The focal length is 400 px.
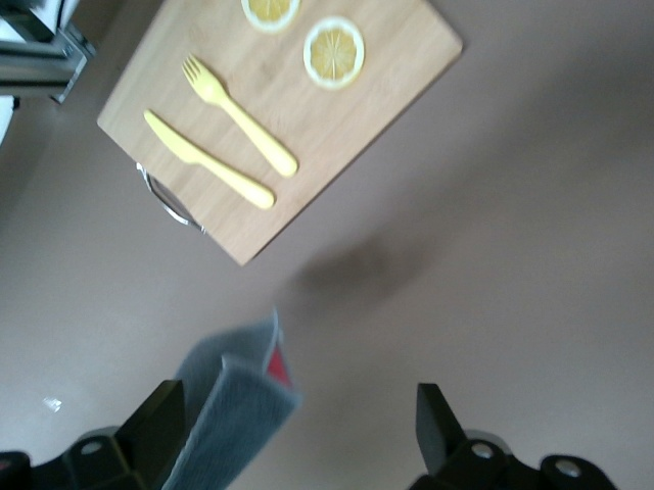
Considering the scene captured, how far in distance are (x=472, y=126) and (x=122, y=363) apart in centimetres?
60.2

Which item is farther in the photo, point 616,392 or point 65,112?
point 65,112

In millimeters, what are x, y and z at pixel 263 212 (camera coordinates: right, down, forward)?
(-76, -39, 452)

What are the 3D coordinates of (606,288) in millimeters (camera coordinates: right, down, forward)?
(286, 43, 405)

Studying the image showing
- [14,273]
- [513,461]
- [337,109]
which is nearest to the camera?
[513,461]

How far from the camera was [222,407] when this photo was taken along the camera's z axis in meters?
0.15

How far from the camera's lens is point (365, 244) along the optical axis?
1.472 ft

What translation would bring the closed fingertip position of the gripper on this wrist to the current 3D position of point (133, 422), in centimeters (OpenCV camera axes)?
(-4.8, -0.7, -4.6)

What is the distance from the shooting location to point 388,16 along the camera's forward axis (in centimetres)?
35.2

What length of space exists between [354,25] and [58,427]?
32.64 inches

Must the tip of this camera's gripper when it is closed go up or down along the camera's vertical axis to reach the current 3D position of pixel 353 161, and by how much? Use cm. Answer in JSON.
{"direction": "up", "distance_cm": 14.9}

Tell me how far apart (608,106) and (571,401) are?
0.33 metres

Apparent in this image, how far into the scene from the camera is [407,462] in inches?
21.85

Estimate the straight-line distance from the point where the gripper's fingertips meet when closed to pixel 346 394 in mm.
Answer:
398

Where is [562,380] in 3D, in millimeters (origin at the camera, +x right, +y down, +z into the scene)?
(269, 155, 453)

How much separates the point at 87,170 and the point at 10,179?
0.13 m

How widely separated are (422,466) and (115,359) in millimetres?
489

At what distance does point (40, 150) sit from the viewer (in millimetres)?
505

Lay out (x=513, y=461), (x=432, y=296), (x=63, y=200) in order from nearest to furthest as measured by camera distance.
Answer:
1. (x=513, y=461)
2. (x=432, y=296)
3. (x=63, y=200)

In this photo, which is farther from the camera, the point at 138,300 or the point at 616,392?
the point at 138,300

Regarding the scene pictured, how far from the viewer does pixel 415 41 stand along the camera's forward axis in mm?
355

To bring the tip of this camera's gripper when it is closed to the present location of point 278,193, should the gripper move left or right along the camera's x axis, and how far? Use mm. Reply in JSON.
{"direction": "left", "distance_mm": 46}

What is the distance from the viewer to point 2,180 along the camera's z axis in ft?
1.76

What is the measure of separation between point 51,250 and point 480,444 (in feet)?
2.09

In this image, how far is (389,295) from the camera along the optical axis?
1.527 ft

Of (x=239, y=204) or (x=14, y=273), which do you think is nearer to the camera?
(x=239, y=204)

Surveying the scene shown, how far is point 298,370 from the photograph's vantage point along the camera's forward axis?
538 millimetres
